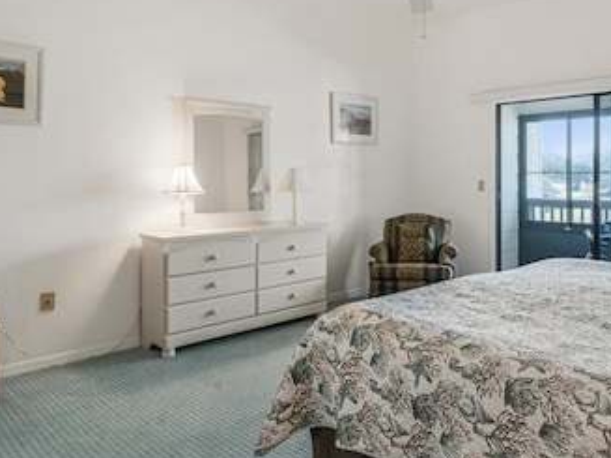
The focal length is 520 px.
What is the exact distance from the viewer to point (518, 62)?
14.7 feet

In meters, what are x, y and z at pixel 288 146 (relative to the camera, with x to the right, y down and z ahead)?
(-0.12, -0.75, 4.75)

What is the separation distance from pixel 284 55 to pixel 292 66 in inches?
4.6

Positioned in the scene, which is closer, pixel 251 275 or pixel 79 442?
pixel 79 442

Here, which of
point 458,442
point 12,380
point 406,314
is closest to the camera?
point 458,442

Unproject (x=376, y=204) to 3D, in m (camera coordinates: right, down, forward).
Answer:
(0.76, -0.26, 5.38)

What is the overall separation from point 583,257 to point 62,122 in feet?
13.6

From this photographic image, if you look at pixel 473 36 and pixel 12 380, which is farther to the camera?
pixel 473 36

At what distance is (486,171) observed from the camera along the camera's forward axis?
4.87 m

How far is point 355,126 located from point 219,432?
10.5 feet

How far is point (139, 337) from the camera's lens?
167 inches

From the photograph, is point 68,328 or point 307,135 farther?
point 307,135

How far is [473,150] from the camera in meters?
4.97

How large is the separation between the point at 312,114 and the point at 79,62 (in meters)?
1.91

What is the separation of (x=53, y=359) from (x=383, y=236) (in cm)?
274

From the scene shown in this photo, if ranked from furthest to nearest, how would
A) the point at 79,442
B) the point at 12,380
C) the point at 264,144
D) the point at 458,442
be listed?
the point at 264,144 → the point at 12,380 → the point at 79,442 → the point at 458,442

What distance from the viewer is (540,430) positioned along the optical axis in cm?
131

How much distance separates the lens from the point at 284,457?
2496mm

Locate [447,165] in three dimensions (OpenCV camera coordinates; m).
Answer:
(1.50, -0.67, 5.27)

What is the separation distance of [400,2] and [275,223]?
2.53 m

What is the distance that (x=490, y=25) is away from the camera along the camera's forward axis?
468 centimetres

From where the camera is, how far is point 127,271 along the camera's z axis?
4.13 meters

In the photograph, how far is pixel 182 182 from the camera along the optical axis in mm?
4031
